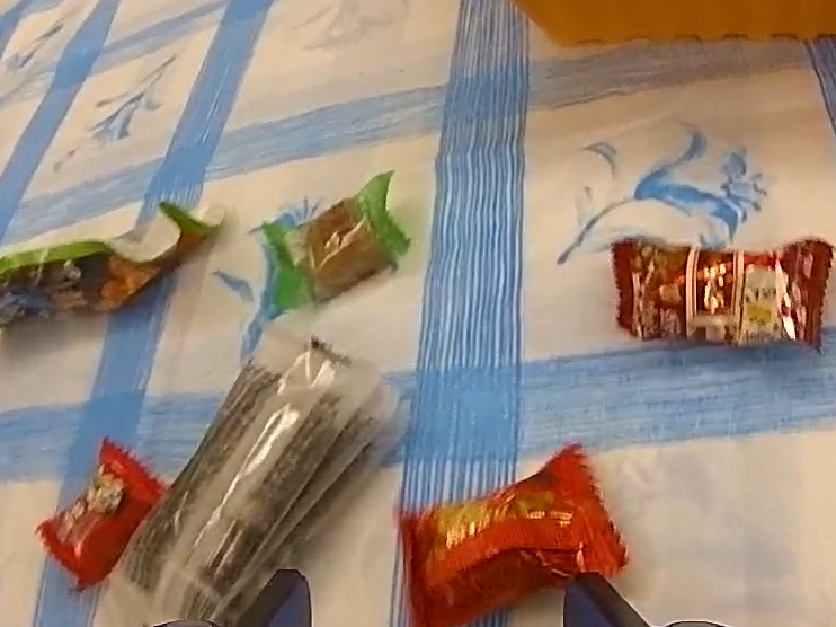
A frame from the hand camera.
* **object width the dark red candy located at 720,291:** 2.2 cm.
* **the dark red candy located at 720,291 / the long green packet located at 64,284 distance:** 21.0 cm.
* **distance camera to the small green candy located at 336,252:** 23.7 cm.
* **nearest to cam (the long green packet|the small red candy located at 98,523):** The small red candy.
